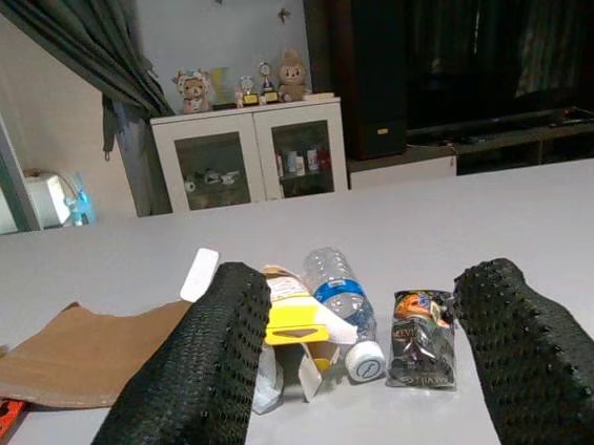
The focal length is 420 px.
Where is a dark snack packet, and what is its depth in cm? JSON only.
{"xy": [424, 338], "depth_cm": 31.6}
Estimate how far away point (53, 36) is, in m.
1.439
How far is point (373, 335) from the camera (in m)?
0.332
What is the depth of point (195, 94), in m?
1.623
